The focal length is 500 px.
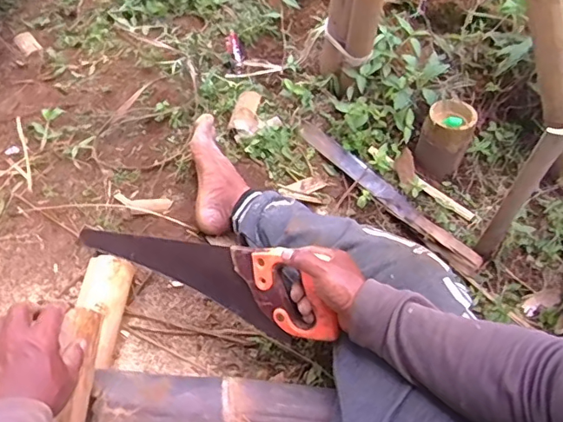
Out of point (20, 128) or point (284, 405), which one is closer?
point (284, 405)

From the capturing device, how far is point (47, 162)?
100.9 centimetres

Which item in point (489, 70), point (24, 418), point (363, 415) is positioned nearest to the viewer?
point (24, 418)

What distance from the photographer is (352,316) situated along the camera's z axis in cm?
58.1

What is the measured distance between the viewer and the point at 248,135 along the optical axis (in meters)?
1.016

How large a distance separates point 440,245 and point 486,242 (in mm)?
82

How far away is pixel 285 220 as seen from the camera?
2.636ft

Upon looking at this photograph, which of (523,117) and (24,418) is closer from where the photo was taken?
(24,418)

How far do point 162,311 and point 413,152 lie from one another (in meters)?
0.560

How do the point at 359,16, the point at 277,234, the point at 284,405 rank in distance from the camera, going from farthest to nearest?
1. the point at 359,16
2. the point at 277,234
3. the point at 284,405

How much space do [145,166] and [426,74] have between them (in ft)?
1.980

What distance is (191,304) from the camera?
2.788 ft

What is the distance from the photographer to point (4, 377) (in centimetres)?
46.2

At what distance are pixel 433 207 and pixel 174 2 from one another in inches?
31.28

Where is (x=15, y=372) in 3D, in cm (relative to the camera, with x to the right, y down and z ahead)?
(-24.7, 14.9, 46.6)

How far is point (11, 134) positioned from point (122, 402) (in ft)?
2.239

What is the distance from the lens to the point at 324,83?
107.5 cm

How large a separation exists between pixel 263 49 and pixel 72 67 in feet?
1.450

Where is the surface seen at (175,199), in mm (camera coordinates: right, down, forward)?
(-202, -22, 957)

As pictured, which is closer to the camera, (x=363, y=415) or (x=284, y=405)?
(x=363, y=415)

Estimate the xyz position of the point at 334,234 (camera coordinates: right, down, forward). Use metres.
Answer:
(0.076, 0.033, 0.727)

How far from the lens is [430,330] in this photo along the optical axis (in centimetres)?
52.6

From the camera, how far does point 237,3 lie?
1192 millimetres
